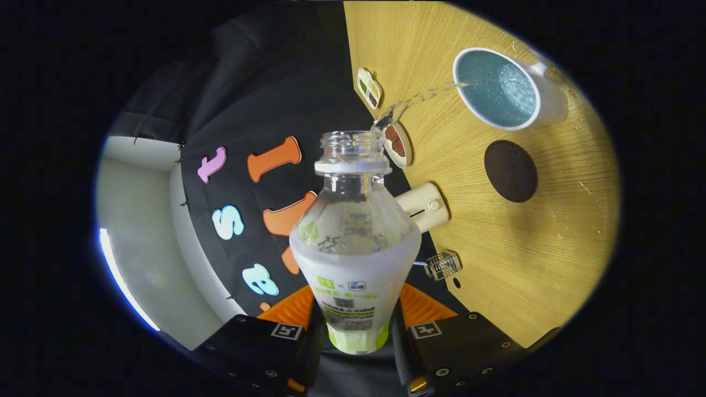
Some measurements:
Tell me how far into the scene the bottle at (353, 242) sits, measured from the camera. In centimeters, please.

Around 7 cm.

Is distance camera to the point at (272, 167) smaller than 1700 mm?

Yes.

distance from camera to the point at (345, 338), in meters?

Around 0.10 m.

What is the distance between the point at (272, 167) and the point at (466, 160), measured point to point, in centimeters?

Around 78 cm.

